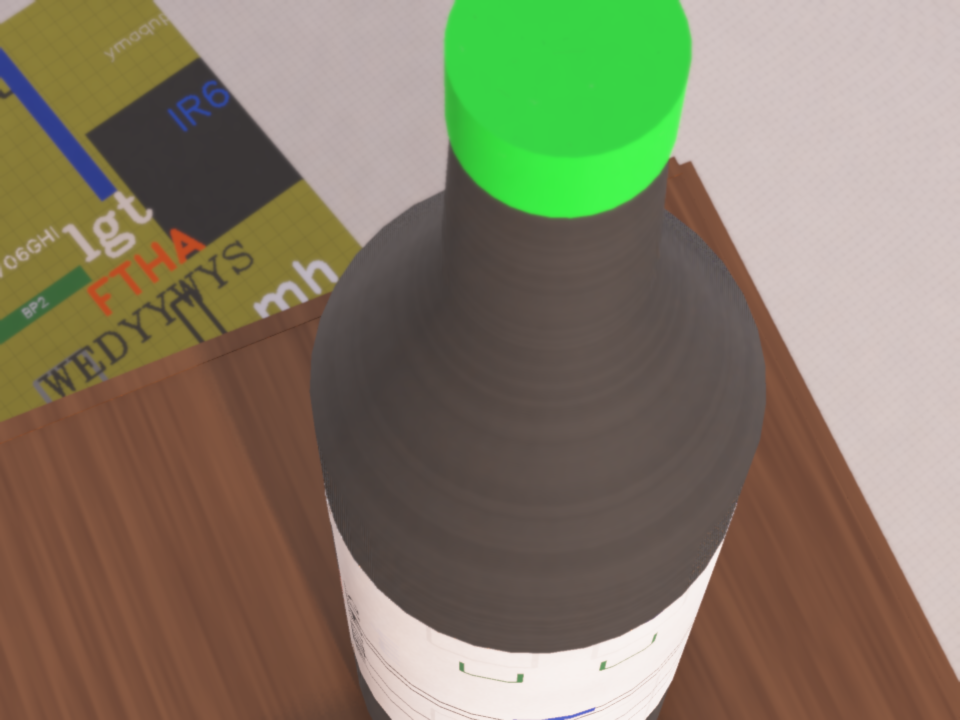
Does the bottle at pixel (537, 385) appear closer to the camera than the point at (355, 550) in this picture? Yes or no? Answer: yes
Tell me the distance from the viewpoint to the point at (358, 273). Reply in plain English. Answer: The point at (358, 273) sits about 38.4 centimeters away.
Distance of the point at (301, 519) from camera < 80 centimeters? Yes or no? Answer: yes
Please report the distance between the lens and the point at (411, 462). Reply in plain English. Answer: Around 36.5 centimeters.
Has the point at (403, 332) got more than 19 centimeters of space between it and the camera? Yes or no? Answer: yes
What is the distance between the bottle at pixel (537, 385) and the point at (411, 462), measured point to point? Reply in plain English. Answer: Approximately 3.2 centimeters.
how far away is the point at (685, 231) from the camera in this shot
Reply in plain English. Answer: Around 38.0 centimeters.
